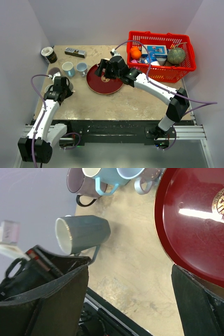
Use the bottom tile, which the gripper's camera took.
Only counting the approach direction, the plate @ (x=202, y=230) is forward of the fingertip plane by 15.3cm.
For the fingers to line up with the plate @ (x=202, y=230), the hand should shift 14.3cm to the right.
